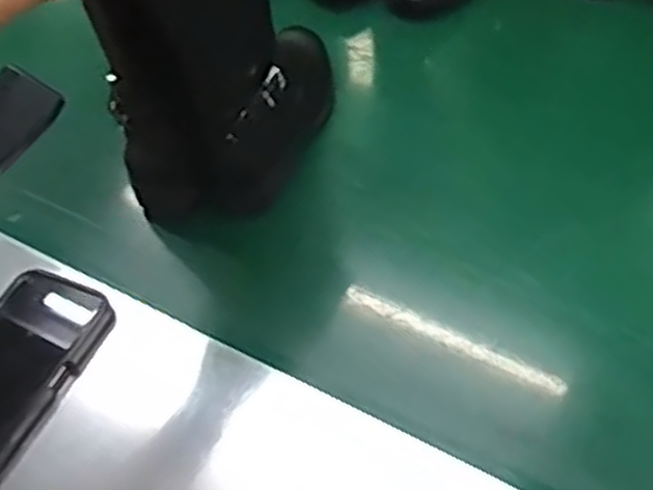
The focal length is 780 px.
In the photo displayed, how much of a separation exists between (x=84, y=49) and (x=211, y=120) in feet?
1.009

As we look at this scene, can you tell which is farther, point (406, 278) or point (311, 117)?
point (406, 278)

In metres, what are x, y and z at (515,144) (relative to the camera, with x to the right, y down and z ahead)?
(0.223, -0.119, 0.906)

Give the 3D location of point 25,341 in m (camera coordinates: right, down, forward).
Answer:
(-0.211, 0.068, 0.593)

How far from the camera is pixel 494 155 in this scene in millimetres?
914

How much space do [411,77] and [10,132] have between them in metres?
0.515

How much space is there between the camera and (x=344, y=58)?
2.736 ft

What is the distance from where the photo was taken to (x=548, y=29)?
82.3 cm

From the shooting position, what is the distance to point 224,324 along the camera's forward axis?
2.836 ft

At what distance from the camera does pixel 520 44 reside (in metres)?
0.835

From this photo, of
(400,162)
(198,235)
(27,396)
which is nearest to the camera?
(27,396)

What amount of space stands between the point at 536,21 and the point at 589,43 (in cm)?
6.4

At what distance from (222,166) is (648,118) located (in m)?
0.538

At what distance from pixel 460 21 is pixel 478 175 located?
0.612 feet

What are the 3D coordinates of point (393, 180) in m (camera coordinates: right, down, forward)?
(0.081, -0.077, 0.927)

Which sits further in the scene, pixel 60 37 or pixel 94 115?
pixel 94 115

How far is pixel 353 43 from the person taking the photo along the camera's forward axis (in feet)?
2.723

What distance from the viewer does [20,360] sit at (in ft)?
1.918

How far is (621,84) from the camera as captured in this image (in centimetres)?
85.3

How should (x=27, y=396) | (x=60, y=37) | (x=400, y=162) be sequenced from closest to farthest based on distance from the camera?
(x=27, y=396) → (x=60, y=37) → (x=400, y=162)

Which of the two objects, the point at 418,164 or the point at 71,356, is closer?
the point at 71,356

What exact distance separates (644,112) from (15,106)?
704 millimetres

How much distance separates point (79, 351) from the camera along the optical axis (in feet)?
1.918
